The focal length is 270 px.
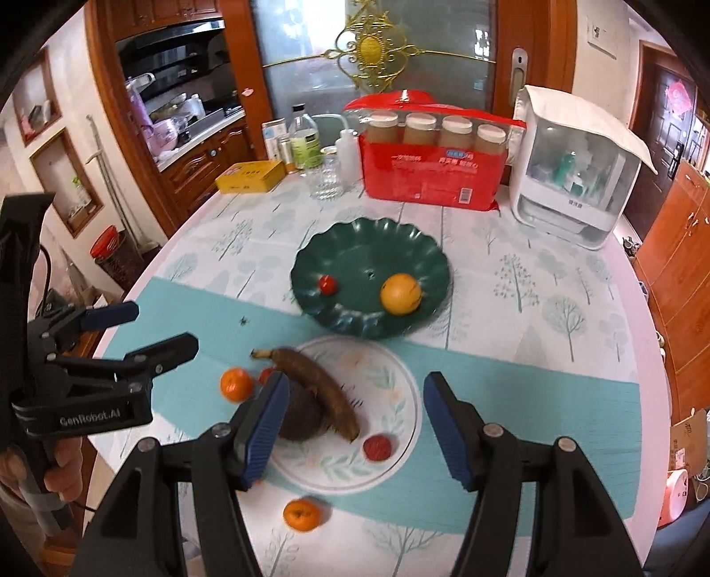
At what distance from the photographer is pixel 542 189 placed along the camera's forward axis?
388mm

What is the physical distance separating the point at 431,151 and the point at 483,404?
42.2 centimetres

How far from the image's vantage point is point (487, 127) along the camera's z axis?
1.213 feet

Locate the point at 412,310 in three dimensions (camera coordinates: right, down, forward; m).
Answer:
(0.074, 0.007, 0.355)

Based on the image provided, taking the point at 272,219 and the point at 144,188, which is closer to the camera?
the point at 272,219

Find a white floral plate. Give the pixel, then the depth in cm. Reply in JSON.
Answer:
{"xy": [391, 382], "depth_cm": 32.5}

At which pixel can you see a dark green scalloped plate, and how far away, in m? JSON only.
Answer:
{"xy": [355, 238], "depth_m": 0.467}

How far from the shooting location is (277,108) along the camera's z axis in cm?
61.3

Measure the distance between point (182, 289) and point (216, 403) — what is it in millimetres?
259

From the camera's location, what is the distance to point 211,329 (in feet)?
1.285

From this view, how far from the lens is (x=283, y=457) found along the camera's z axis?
276mm

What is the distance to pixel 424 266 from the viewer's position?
41.6 centimetres

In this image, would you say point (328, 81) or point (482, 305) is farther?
point (328, 81)

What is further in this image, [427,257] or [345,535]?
[427,257]

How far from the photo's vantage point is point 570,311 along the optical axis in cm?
35.3

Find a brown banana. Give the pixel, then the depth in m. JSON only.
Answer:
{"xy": [320, 384], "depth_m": 0.296}

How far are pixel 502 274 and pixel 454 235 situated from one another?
0.386ft

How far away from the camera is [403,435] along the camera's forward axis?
0.284m

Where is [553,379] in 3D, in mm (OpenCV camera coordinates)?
(276, 103, 295)

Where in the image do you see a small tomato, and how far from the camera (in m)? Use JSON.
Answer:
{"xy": [327, 284], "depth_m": 0.392}

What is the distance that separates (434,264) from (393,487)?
0.318 m
